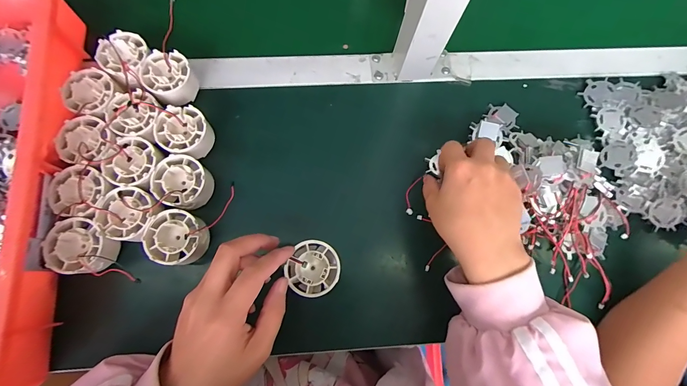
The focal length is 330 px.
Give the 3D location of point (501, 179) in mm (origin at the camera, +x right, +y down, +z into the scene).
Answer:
(136, -11, 285)

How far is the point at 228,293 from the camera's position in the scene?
0.238 meters

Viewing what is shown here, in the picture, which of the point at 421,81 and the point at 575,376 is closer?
the point at 575,376

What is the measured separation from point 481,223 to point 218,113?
314mm

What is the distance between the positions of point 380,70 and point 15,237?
391 mm

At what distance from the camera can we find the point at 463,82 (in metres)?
0.411

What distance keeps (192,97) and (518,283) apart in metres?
0.382

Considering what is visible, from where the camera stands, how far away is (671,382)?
0.291 meters

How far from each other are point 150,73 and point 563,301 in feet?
1.657

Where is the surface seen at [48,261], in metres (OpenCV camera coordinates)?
(-0.277, 0.064, 0.311)

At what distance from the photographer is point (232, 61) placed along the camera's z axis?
414 mm

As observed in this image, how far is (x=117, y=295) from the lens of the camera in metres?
0.361

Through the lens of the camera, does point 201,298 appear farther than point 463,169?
No

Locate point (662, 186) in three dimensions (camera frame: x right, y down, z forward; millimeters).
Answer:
(358, -8, 371)

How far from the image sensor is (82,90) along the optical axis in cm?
35.7

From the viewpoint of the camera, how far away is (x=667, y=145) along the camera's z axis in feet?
1.246

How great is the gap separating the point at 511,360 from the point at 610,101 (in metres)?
0.345

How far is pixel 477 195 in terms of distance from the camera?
0.274 metres

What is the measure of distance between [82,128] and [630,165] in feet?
1.961

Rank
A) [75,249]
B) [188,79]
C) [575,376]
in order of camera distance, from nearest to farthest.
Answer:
[575,376], [75,249], [188,79]

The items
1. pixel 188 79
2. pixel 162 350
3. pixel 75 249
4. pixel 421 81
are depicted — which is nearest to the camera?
pixel 162 350

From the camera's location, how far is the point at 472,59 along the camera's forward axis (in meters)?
0.420
